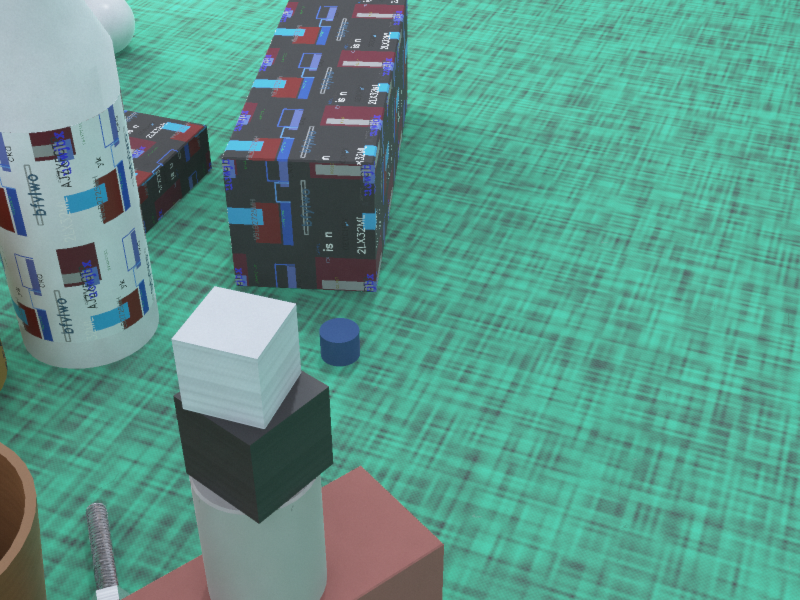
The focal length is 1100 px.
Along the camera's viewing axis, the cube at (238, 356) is 10.7 in out.
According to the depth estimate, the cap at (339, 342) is 19.2 in from the camera.
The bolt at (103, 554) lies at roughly 15.7 in from the camera.
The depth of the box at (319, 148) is 19.9 in.
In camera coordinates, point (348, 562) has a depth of 13.8 in.
